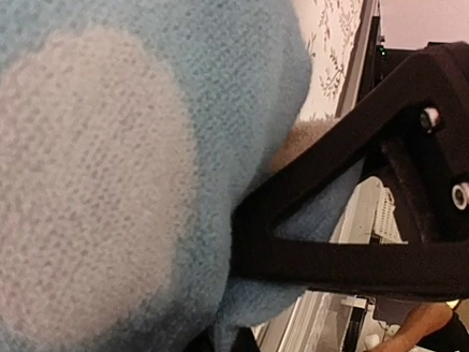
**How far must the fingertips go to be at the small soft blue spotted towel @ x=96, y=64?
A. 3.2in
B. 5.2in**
A

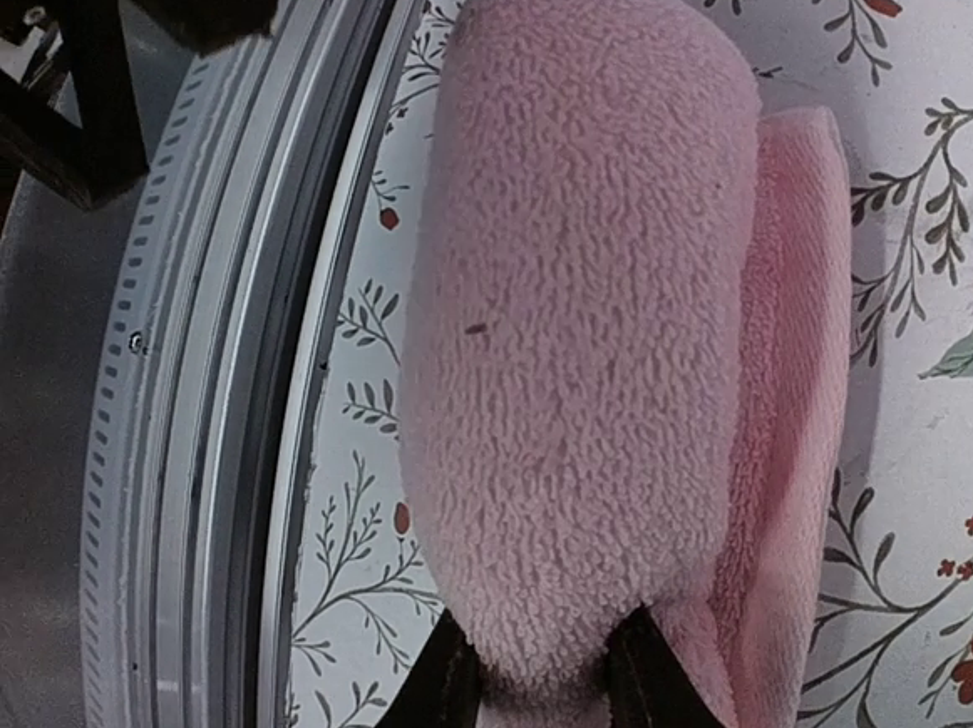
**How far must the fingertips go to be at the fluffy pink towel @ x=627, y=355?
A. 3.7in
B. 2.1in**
B

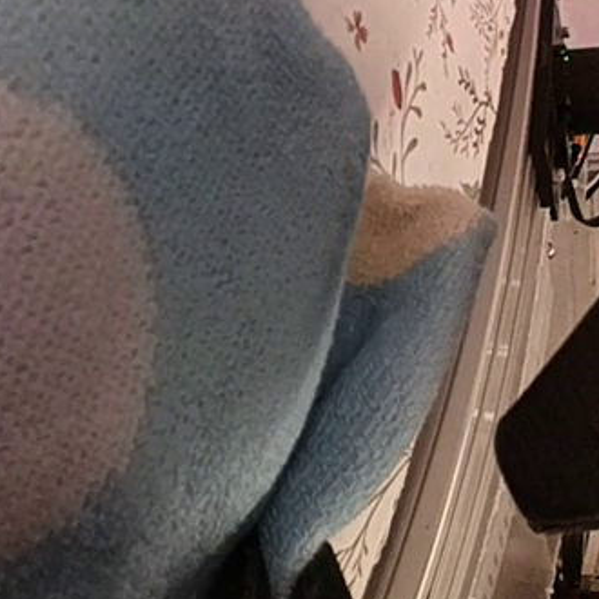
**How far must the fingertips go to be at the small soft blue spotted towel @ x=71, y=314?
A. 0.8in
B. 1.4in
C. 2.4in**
C

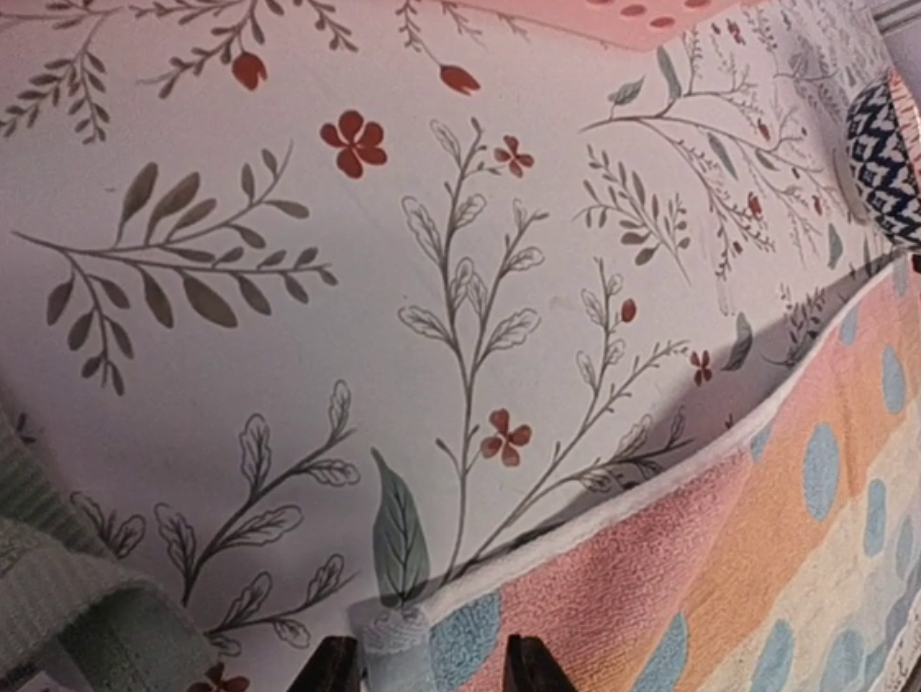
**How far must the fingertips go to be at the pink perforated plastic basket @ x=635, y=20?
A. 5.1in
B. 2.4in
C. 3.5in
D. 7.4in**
D

